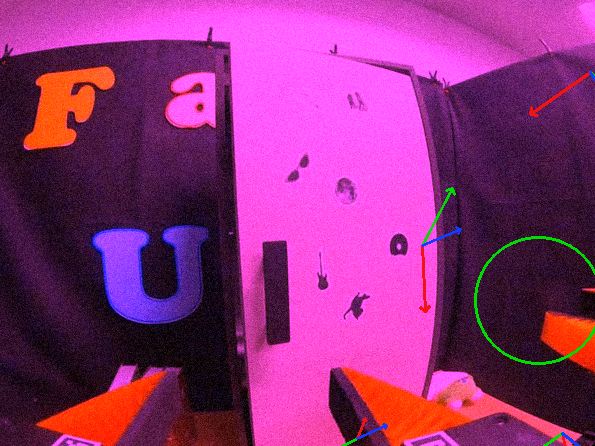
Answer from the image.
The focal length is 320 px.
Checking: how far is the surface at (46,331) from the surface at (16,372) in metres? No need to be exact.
0.22 m
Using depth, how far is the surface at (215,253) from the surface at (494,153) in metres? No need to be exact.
1.22 m
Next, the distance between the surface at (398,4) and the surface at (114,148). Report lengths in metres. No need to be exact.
1.59 m
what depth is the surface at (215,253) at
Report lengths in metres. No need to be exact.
0.86 m
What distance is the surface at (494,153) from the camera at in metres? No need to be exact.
1.15 m
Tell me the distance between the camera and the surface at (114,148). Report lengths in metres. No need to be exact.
0.77 m
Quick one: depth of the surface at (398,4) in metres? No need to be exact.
1.23 m
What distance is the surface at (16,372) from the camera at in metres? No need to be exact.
0.55 m
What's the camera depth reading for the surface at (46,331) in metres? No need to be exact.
0.63 m
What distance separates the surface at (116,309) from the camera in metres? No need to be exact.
0.74 m
